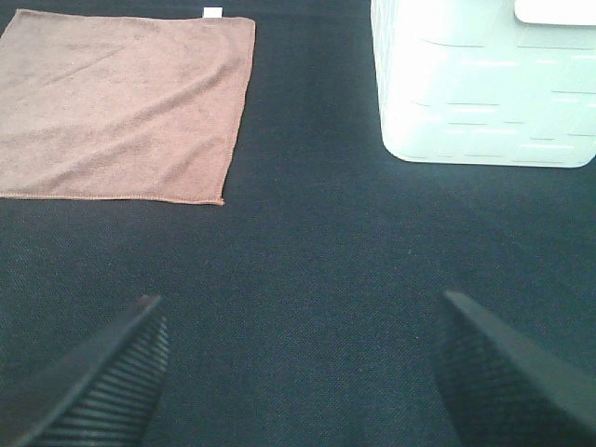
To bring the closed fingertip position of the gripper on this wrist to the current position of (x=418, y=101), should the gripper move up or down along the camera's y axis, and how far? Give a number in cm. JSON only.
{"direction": "up", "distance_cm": 13.0}

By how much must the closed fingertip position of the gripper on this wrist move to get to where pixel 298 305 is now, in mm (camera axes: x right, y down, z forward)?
(0, 50, 263)

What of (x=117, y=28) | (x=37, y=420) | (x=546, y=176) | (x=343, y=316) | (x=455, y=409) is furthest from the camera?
(x=117, y=28)

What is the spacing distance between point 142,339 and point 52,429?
3.5 centimetres

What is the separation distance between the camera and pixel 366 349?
0.36 metres

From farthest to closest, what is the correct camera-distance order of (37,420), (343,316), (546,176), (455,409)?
(546,176) > (343,316) > (455,409) > (37,420)

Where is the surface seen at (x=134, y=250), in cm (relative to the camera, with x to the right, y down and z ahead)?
(-14.5, 3.8, 41.4)

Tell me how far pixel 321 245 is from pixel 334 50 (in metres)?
0.31

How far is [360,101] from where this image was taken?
1.809ft

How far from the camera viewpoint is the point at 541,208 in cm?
45.7

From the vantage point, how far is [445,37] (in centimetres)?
37.8

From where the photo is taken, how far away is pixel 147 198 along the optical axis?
0.45 meters

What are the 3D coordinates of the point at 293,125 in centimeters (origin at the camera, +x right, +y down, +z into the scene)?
(-0.5, -9.2, 52.3)

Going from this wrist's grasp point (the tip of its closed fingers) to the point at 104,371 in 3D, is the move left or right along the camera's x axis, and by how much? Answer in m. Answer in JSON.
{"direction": "left", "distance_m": 0.035}

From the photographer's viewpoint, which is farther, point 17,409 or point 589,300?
point 589,300

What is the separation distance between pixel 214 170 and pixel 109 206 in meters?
0.10

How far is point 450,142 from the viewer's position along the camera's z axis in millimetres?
469

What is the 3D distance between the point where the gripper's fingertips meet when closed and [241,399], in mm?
245

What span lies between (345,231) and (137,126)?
260 millimetres

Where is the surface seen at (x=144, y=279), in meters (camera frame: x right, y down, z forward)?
(-0.130, 0.061, 0.395)

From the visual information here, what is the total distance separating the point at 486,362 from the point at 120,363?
71 mm

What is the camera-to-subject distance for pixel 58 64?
579mm

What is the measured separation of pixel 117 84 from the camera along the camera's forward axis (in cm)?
55.9

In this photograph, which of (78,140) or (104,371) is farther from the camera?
(78,140)

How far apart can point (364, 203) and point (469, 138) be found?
0.12 metres

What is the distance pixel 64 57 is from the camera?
58.9 cm

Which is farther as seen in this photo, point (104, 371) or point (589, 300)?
point (589, 300)
